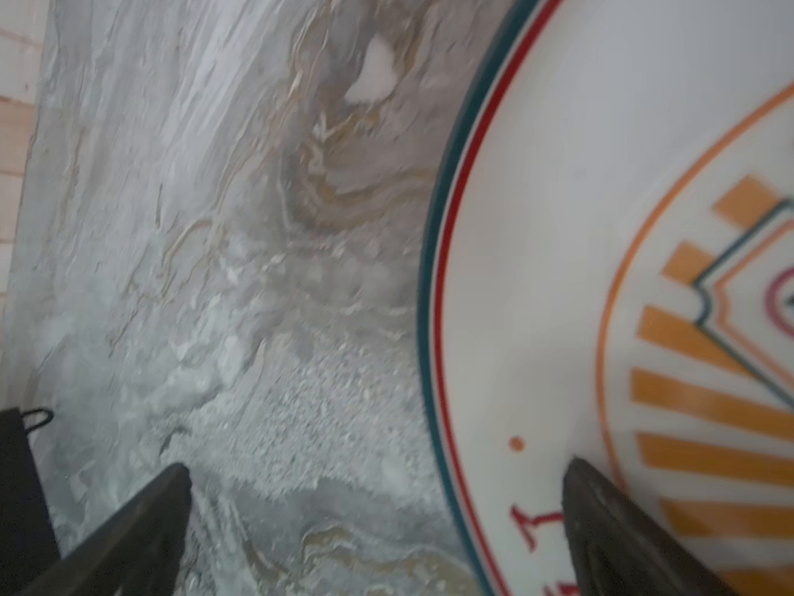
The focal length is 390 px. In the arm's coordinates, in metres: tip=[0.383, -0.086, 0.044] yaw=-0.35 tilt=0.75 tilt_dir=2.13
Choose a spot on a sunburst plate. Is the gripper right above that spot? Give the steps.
Sunburst plate: at (686, 163)
Where the gripper would land: (427, 436)
Offset right in the picture: about 0.061 m
Offset up in the picture: about 0.070 m
Picture right, in the arm's axes = (cos(yaw), sin(yaw)) = (cos(-0.35), sin(-0.35)) = (0.939, -0.343)
Picture up, in the arm's axes = (-sin(yaw), cos(yaw)) = (0.343, 0.939)
Move = offset right * picture right + offset up * picture up = 0.061 * (0.939, -0.343) + 0.070 * (0.343, 0.939) = (0.081, 0.045) m
Goal = tip + move = (0.383, -0.086) + (0.081, 0.045) = (0.464, -0.041) m
Length of the move = sqrt(0.081^2 + 0.045^2) = 0.093 m
Lined up (within 0.02 m)? 0.093 >= 0.02, so no
